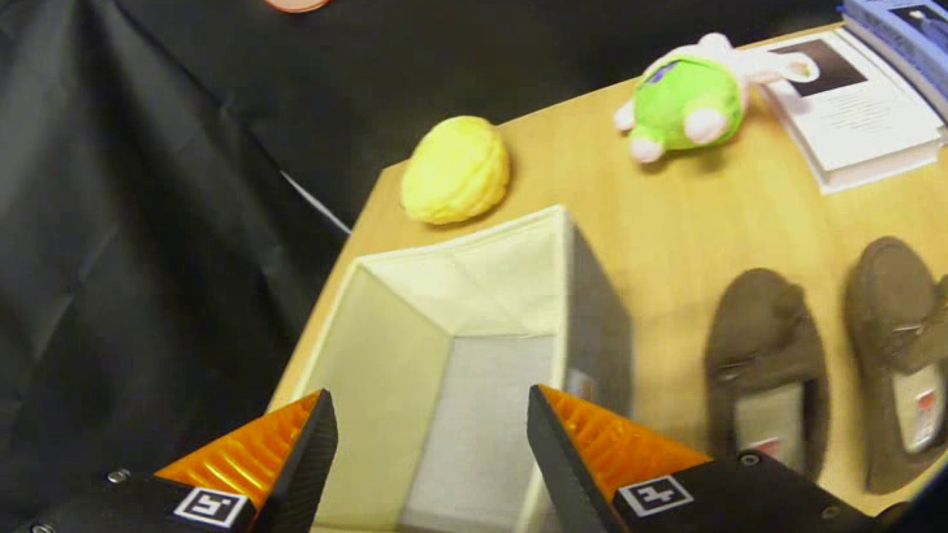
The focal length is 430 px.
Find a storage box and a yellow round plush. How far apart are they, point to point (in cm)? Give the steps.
Storage box: at (474, 316), depth ≈ 36.9 cm
Yellow round plush: at (457, 173), depth ≈ 52.6 cm
Offset across the image ≈ 16.4 cm
Depth offset = 52.6 - 36.9 = 15.7 cm
Straight-line distance = √(offset across the image² + depth offset²) = √(16.4² + 15.7²) = 22.7 cm
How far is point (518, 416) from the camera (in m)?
0.325
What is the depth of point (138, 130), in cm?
83.4
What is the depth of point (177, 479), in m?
0.073
